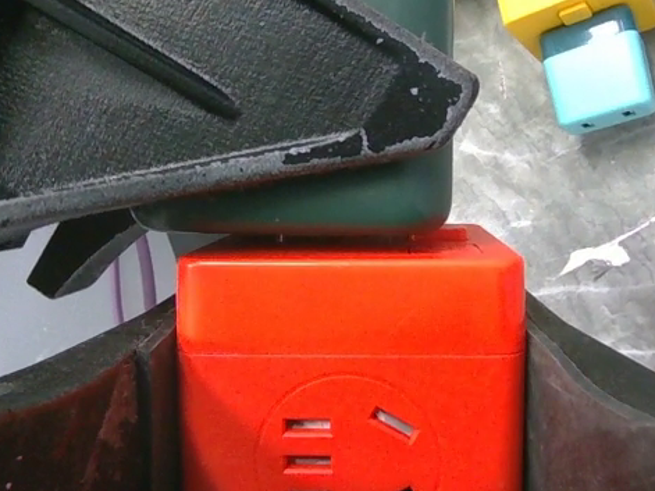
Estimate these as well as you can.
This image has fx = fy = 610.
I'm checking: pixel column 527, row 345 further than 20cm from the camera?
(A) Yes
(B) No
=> B
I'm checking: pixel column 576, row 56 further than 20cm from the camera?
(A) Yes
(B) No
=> A
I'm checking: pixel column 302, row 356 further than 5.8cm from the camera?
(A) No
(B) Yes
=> B
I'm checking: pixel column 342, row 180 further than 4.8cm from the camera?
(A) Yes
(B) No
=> A
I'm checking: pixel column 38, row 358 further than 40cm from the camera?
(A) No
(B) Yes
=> B
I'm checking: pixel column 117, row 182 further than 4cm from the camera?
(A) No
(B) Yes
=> B
